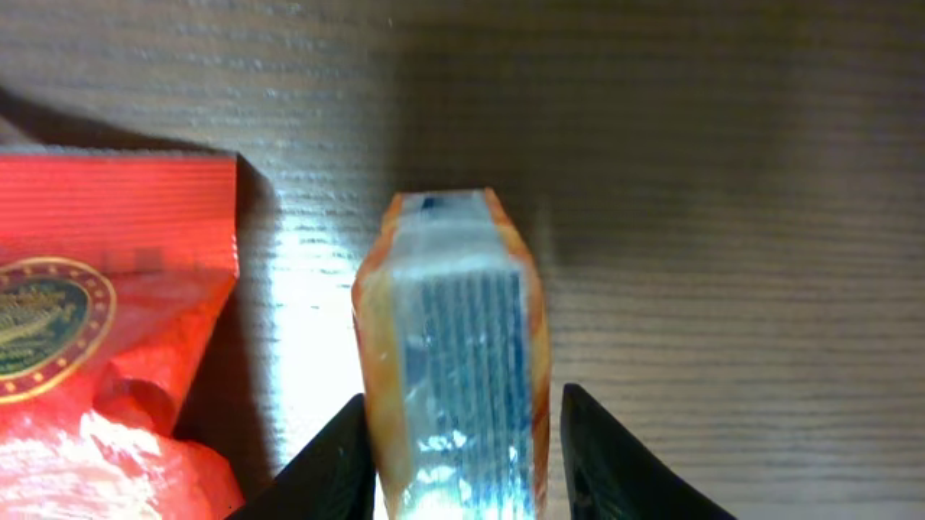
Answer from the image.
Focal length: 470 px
- Which is nearer to the fingers' tips: the red packet at x=120, y=254 or the plastic glove packet at x=448, y=295?
= plastic glove packet
